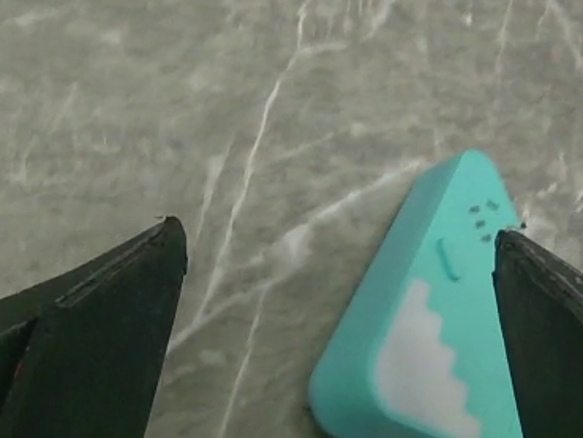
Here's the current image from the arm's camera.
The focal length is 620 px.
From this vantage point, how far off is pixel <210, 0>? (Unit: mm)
275 mm
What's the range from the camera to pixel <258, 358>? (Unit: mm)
231 mm
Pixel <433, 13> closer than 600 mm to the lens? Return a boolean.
true
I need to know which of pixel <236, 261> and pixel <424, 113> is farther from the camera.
pixel <424, 113>
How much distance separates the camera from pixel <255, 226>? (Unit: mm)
248 mm
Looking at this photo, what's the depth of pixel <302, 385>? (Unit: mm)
234 mm
